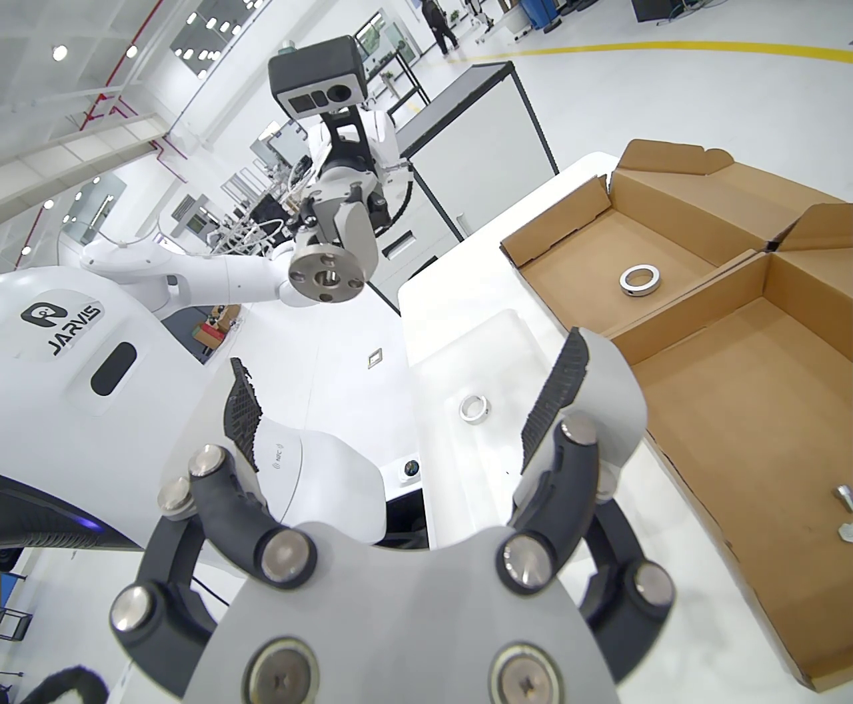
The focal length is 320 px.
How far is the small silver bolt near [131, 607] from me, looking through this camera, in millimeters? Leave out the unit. 53
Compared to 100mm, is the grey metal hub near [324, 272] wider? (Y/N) N.
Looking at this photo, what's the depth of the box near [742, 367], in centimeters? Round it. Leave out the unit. 31
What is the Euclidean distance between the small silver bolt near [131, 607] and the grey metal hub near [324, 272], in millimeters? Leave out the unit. 203
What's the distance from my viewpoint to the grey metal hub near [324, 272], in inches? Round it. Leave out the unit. 9
